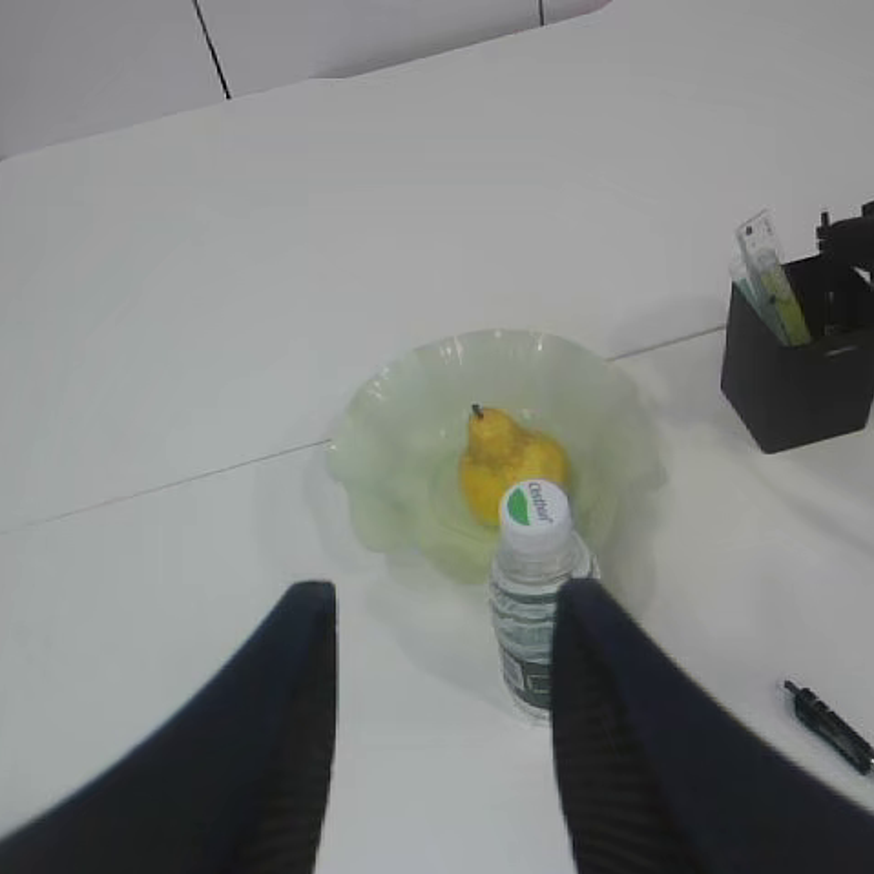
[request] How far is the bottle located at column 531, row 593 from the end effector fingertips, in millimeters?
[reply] about 311 mm
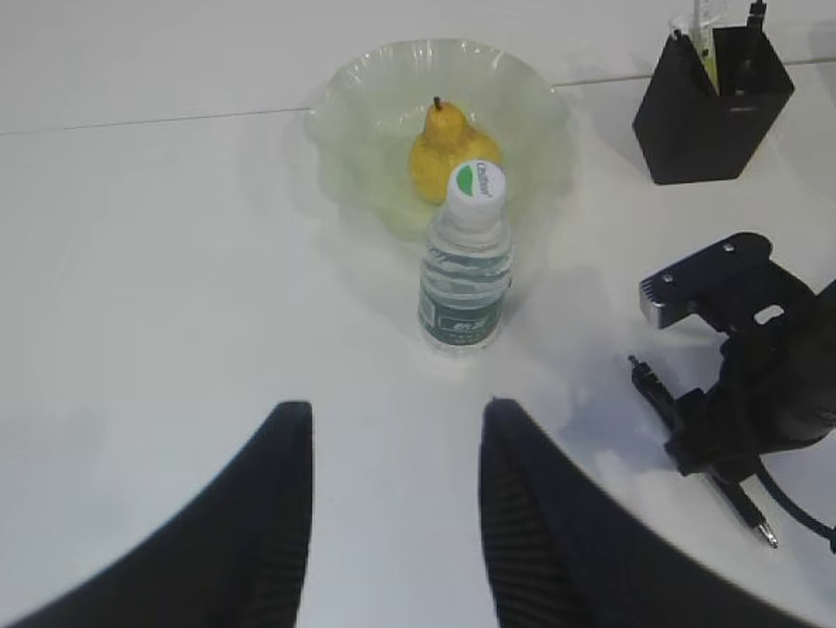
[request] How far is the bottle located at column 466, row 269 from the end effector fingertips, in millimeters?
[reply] about 300 mm
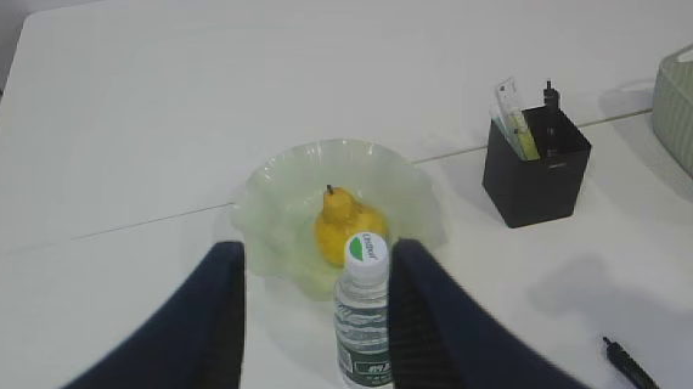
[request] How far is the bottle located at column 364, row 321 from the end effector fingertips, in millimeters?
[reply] about 354 mm
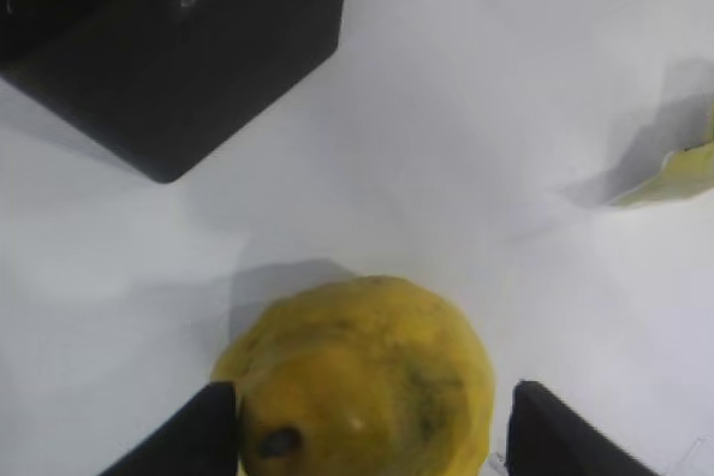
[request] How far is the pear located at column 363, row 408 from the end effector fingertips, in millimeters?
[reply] about 15 mm
